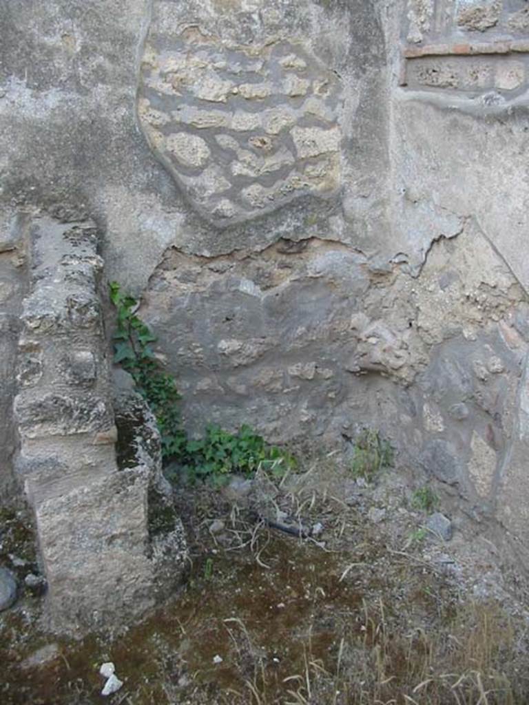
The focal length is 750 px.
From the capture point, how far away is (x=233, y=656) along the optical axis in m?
2.38

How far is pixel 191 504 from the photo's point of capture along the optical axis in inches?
122

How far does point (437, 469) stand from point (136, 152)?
5.78 ft

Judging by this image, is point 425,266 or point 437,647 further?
point 425,266

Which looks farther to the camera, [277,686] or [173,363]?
[173,363]

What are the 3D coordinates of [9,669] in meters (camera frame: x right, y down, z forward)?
(-0.79, 0.99, 2.34)

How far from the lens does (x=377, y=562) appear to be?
2.80m

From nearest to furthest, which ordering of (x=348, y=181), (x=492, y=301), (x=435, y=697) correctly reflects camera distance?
(x=435, y=697), (x=492, y=301), (x=348, y=181)

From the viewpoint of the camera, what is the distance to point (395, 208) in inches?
124

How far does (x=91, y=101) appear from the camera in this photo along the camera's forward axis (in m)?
2.85

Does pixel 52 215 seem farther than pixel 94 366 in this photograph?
Yes

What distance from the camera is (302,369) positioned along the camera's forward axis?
11.1ft

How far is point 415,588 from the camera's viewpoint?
8.79ft

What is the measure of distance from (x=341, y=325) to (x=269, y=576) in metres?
1.18

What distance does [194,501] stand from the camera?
312 cm

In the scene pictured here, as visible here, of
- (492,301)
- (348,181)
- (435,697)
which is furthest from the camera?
(348,181)

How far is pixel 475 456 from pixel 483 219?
89 centimetres

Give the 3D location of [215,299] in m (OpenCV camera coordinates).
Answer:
(-0.21, -0.23, 3.21)

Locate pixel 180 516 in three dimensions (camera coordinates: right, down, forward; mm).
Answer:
(-339, 661, 3018)

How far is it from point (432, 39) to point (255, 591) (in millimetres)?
2073

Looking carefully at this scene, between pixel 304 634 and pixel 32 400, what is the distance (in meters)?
1.16

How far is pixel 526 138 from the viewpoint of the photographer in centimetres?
235

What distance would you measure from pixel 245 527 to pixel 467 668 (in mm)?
1050
